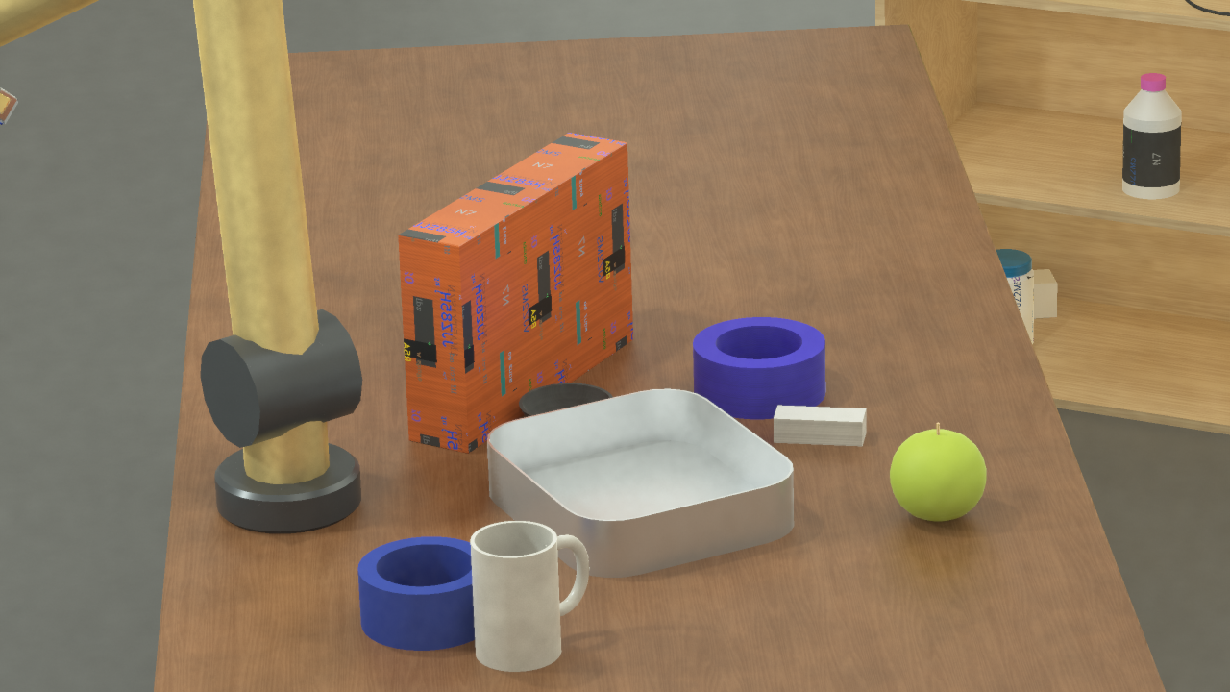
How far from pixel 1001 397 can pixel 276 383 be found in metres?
0.66

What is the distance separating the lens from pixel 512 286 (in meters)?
3.64

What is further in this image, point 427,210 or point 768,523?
point 427,210

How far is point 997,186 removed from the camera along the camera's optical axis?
5.18 metres

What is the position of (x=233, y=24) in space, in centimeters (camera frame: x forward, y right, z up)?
(336.8, -30.1, 25.4)

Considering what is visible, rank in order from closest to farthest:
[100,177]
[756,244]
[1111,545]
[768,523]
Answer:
[768,523] < [756,244] < [1111,545] < [100,177]

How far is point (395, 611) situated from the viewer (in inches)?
129.11

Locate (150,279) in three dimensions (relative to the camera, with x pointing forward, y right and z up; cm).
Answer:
(570.6, -62.2, 8.9)

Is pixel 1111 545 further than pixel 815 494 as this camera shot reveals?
Yes

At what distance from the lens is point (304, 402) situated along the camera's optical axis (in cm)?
346.2

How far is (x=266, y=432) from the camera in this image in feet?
11.34

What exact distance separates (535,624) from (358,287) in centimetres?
81.4

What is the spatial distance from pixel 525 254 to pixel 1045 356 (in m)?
1.80

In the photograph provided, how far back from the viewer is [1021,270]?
5.31 meters

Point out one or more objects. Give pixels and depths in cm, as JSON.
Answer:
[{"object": "box", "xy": [515, 289], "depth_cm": 364.8}]

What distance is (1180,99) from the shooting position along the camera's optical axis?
534.4cm

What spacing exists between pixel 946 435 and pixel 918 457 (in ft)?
0.11

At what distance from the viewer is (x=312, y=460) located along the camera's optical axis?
11.479ft
